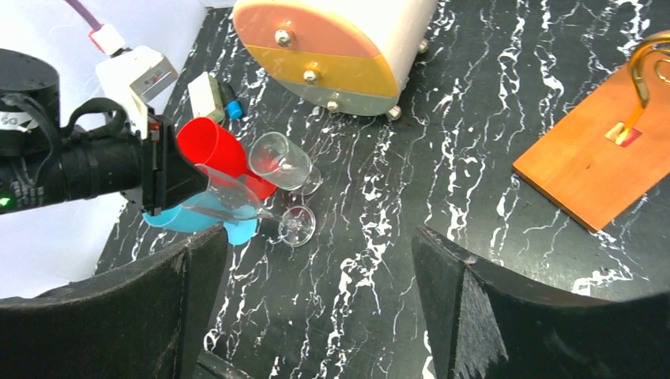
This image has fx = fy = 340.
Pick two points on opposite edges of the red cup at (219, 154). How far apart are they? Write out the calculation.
Real size ≈ 18.1 cm
Edges: (183, 127), (272, 193)
Apparent size = √((272 − 183)² + (193 − 127)²) = 111 px
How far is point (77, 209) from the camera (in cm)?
72.7
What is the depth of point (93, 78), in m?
0.704
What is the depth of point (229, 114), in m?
0.692
